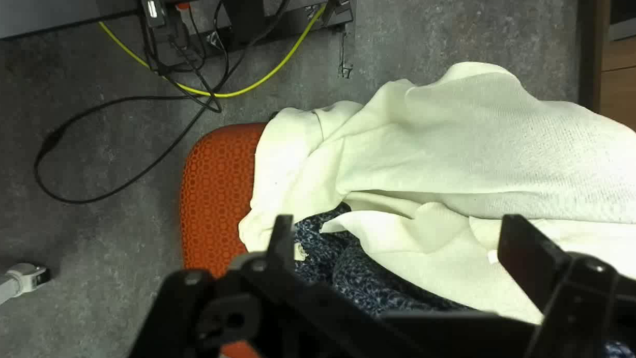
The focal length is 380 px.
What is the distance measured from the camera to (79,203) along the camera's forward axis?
1.21 m

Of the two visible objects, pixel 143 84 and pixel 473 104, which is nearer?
pixel 473 104

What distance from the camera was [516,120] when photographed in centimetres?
40.7

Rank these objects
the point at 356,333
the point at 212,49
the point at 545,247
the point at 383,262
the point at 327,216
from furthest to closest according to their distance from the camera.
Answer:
the point at 212,49, the point at 327,216, the point at 383,262, the point at 545,247, the point at 356,333

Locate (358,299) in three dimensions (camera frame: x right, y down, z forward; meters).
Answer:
(0.059, 0.176, 0.554)

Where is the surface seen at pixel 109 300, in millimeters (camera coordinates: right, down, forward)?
(-688, 401, 1262)

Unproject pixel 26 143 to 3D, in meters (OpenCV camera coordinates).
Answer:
(-0.888, -0.107, 1.168)

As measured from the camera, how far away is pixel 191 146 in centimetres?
122.2

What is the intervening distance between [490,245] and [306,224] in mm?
381

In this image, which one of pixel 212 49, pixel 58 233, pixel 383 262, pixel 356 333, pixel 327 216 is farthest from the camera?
pixel 58 233

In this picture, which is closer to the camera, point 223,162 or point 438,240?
point 438,240

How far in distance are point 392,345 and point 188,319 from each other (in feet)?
0.16

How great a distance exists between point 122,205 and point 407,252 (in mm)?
1041

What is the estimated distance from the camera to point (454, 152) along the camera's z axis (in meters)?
0.47

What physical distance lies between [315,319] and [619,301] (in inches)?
3.56

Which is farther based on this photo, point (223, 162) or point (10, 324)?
point (10, 324)

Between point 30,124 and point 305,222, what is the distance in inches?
39.00

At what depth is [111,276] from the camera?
1253mm

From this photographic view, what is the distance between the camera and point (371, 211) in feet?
1.89

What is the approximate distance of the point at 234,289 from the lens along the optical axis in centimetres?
11.3

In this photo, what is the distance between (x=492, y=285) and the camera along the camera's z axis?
399 millimetres

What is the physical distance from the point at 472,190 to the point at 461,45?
101.2cm

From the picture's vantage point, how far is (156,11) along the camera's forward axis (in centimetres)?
47.2
